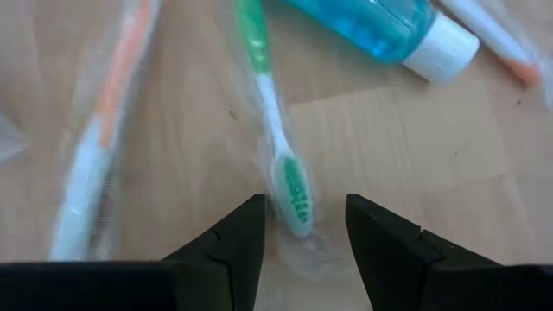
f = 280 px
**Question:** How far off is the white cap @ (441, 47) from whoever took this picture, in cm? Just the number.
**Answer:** 11.3

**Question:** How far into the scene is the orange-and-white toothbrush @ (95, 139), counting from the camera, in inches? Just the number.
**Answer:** 4.3

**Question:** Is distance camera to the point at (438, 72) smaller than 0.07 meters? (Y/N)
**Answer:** N.

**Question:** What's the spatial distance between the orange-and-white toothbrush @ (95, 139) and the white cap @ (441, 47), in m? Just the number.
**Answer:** 0.144

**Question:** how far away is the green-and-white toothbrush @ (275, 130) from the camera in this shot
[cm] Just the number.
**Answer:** 11.7

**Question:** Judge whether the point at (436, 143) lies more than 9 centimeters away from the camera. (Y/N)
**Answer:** Y.

